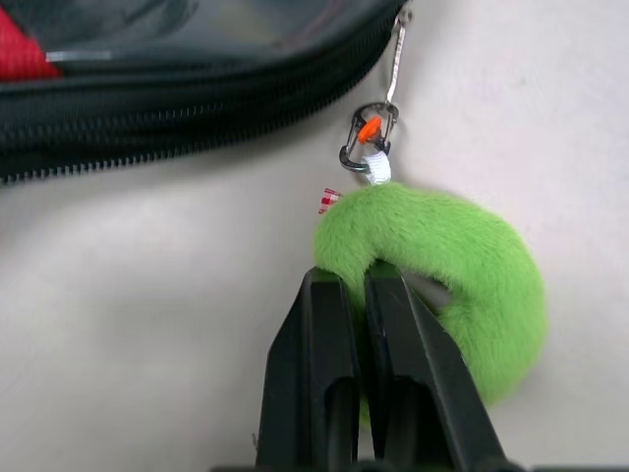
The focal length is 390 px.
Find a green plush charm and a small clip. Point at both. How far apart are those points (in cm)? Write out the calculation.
Green plush charm: at (461, 285), depth ≈ 8.8 cm
Small clip: at (368, 138), depth ≈ 11.0 cm
Gap across the image ≈ 4.3 cm
Depth gap = 11.0 - 8.8 = 2.2 cm
Straight-line distance = √(gap across the image² + depth gap²) = √(4.3² + 2.2²) = 4.8 cm
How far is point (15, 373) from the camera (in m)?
0.098
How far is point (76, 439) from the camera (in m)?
0.098
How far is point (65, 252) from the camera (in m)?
0.106
